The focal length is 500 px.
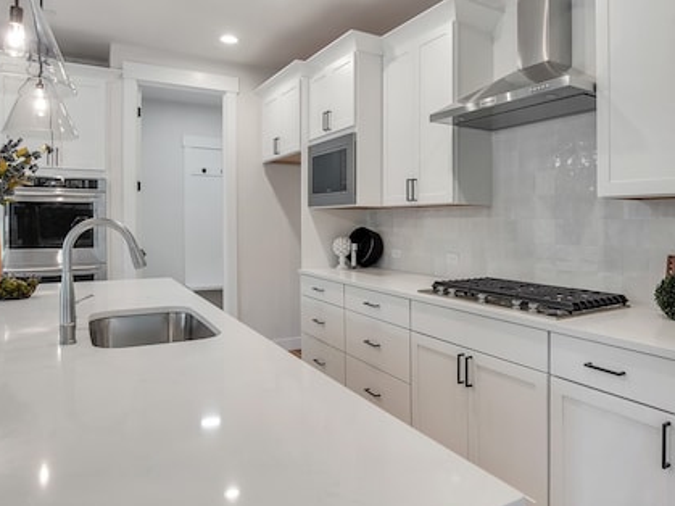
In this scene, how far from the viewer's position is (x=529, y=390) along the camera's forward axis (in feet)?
6.06

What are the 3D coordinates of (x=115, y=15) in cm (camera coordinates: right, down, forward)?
(-152, -165, 355)

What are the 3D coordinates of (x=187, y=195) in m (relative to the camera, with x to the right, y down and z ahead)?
(-1.73, -0.69, 6.05)

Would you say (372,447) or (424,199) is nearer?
(372,447)

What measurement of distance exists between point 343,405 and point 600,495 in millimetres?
1210

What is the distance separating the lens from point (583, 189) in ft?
7.27

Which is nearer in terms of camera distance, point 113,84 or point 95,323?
point 95,323

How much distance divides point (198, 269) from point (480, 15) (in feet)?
14.9

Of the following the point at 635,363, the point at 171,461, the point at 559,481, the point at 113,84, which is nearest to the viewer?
the point at 171,461

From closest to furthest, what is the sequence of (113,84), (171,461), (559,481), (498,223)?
(171,461)
(559,481)
(498,223)
(113,84)

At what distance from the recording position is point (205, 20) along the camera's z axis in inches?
140

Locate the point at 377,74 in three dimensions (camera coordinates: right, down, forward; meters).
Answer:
(0.27, -1.18, 3.21)

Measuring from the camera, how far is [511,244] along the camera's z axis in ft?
8.71

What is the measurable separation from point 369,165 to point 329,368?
1392 mm

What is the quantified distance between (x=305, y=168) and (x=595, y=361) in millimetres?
2748

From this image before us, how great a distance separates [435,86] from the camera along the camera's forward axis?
8.90 feet

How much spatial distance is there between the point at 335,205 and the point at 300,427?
8.78 feet

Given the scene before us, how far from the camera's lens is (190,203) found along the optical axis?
6.08m

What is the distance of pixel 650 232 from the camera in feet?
6.42

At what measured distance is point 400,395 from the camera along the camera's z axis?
264cm

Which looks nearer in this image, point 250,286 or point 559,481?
point 559,481

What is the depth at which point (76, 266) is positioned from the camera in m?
4.10

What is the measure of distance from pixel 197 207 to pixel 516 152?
438cm
